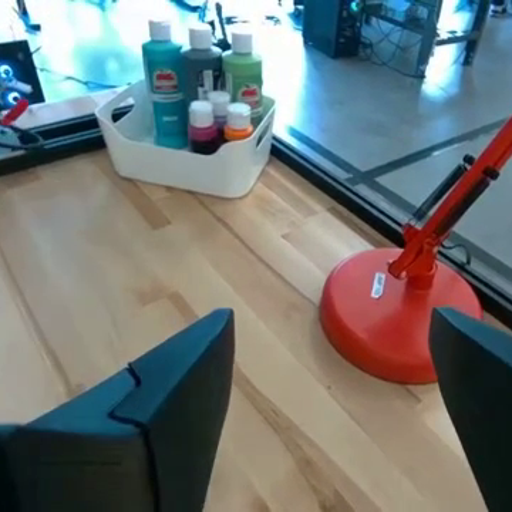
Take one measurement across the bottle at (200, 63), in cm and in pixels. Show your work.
Physical size ≈ 4.5 cm
Opposite edges: (182, 63), (221, 63)
Size in the image = 221 - 182 = 39 px
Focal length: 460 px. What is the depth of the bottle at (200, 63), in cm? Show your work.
Distance from the camera = focal length × physical size / size in the image = 460 × 4.5 / 39 = 53.1 cm
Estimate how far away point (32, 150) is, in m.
0.582
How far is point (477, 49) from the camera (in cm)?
350.8
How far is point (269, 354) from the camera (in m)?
0.394
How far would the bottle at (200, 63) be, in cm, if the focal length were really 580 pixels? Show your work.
Distance from the camera = focal length × physical size / size in the image = 580 × 4.5 / 39 = 66.9 cm
